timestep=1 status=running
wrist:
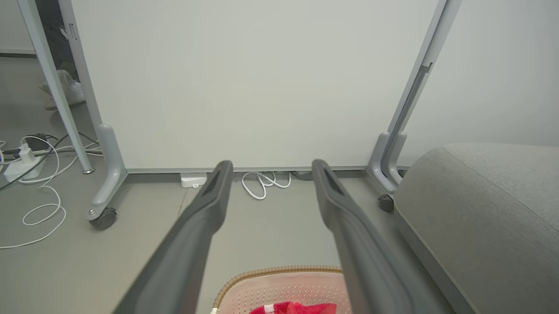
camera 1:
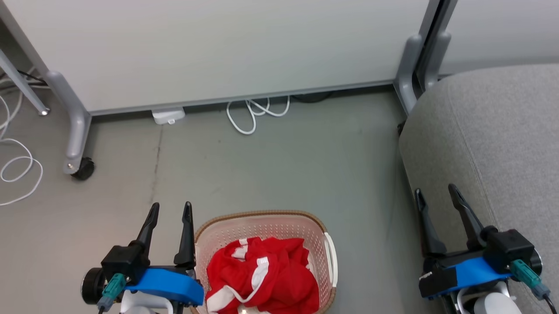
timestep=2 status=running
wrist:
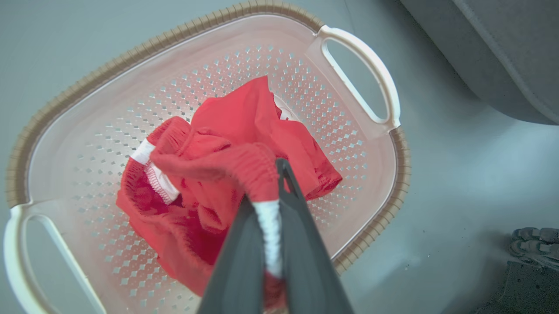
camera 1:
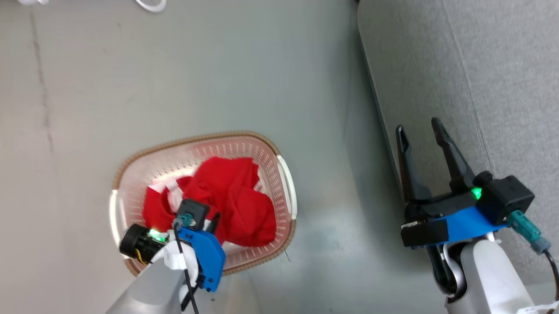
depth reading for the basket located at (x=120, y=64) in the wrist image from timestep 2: 0.174 metres
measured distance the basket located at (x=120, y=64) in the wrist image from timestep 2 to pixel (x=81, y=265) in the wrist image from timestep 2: 0.164 metres
